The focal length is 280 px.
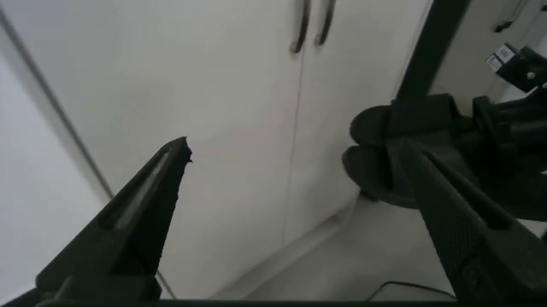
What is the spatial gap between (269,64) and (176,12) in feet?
0.363

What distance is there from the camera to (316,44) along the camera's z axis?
1.051ft

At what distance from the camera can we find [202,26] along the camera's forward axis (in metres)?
0.222

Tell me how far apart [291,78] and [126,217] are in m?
0.271

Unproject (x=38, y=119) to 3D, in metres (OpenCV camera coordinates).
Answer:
(-0.150, -0.023, 0.176)

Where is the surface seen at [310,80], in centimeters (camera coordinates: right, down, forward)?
(4.7, -9.4, 34.7)

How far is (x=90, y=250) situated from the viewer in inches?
2.80

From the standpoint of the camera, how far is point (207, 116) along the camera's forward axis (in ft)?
0.887

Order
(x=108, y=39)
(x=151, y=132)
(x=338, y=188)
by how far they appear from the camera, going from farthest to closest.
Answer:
(x=338, y=188)
(x=151, y=132)
(x=108, y=39)

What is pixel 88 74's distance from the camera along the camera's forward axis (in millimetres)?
183

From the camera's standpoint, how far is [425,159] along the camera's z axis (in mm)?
110

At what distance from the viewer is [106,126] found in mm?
208

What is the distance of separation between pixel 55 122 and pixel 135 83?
5.8cm

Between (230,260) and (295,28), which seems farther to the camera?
(230,260)

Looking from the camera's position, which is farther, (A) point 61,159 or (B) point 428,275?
(B) point 428,275

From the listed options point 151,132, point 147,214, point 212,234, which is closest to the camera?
point 147,214

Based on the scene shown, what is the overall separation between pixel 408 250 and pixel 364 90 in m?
0.605

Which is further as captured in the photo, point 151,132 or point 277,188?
point 277,188

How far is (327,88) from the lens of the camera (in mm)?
379

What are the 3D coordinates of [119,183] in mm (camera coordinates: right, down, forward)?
(-133, 24, 240)

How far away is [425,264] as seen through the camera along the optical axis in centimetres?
80.5

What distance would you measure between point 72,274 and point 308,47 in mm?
305

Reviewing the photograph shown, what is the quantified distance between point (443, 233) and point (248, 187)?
29.9 cm
